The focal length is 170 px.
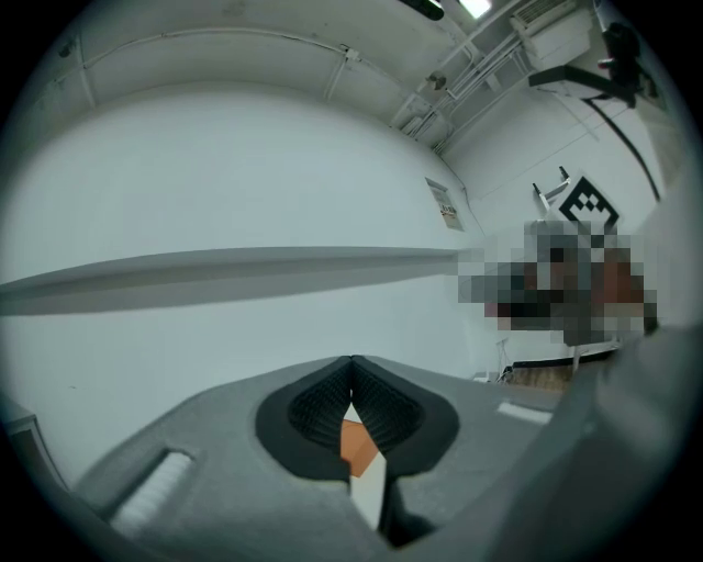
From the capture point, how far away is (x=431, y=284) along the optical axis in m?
1.117

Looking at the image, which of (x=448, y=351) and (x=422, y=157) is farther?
(x=422, y=157)

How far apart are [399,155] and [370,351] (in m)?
1.500

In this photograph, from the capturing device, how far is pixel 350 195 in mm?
757

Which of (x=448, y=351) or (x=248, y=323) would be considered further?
(x=448, y=351)

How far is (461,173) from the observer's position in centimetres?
166.9

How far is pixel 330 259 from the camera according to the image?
0.790 metres

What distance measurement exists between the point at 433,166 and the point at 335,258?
1675 millimetres

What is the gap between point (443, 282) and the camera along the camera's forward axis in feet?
3.954

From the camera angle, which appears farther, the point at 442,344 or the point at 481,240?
the point at 481,240

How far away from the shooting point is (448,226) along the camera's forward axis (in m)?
1.245

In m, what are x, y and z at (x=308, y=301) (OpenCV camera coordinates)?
(-0.189, 0.091, 0.694)

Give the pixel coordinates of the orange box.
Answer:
(359,441)

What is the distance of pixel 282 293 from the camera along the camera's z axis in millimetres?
651

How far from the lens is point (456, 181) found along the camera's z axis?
1742 mm

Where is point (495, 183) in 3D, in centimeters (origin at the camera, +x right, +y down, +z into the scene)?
(163.1, -109.6, 136.8)

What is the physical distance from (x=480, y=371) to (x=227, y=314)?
1.893 m

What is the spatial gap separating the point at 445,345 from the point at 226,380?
4.141 feet
